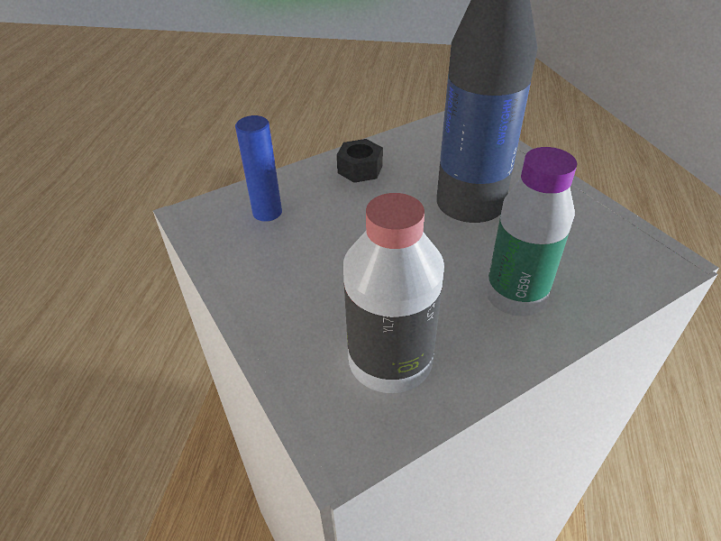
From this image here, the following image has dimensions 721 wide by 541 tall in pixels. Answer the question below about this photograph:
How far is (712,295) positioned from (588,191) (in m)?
2.253

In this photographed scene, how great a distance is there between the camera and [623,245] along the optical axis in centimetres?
44.4

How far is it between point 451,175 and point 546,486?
328mm

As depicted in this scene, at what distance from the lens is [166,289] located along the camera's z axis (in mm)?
2426

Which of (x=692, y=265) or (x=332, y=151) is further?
(x=332, y=151)

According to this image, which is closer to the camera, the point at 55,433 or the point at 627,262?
the point at 627,262

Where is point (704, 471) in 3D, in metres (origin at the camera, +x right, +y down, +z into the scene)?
(1.114, 0.650, 1.798)

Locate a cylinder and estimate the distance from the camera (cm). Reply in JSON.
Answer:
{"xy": [259, 167], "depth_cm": 43.5}

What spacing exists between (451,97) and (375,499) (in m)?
0.281

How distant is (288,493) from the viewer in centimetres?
40.8

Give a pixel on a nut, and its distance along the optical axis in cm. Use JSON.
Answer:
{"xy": [360, 166], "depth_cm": 50.1}

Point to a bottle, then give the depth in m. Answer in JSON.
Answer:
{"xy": [392, 296], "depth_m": 0.290}

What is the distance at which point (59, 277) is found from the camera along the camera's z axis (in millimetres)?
2496

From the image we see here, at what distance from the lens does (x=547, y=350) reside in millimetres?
372

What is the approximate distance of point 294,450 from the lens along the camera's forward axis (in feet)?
1.063

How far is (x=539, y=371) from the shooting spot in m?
0.361

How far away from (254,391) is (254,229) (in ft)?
0.530

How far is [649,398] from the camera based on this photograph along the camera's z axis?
6.542ft

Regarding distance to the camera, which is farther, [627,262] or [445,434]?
[627,262]

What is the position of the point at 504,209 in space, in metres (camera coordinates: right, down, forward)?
(0.091, -0.039, 0.353)
